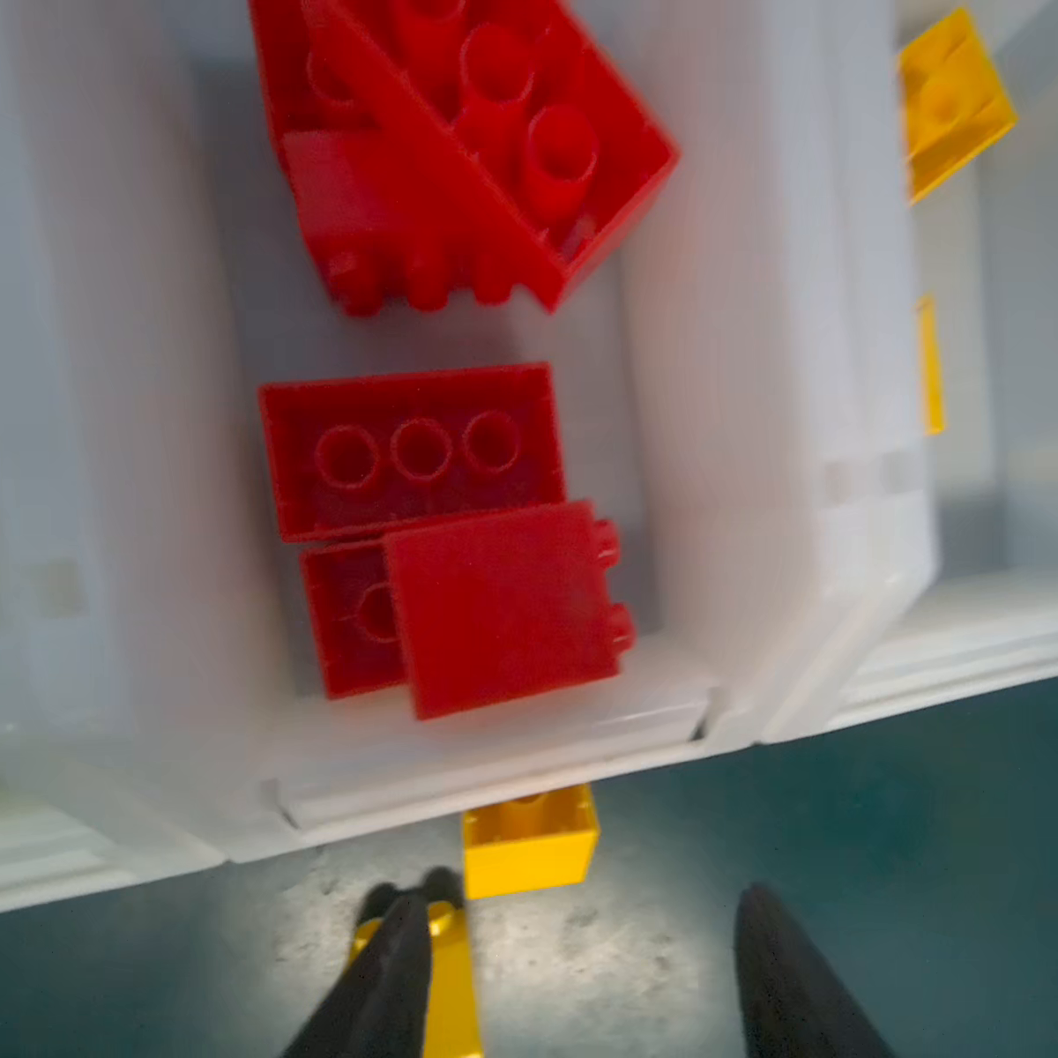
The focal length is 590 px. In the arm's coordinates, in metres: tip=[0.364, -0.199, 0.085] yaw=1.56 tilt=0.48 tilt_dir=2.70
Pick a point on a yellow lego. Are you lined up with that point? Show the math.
Yellow lego: pixel (530, 838)
Where the gripper would land: (522, 800)
Error right in the picture ≈ 0.001 m
Error up in the picture ≈ -0.007 m
Picture right, in the arm's axes = (cos(yaw), sin(yaw)) = (cos(1.56), sin(1.56)) = (0.011, 1.000)
Picture up, in the arm's axes = (-sin(yaw), cos(yaw)) = (-1.000, 0.011)
Move = error right × picture right + error up × picture up = 0.001 × (0.011, 1.000) + (-0.007) × (-1.000, 0.011) = (0.007, 0.001) m
Target = tip + move = (0.364, -0.199) + (0.007, 0.001) = (0.371, -0.198) m
Length of the move = √(0.007² + 0.001²) = 0.007 m
Lined up (within 0.02 m)? 0.007 < 0.02, so yes
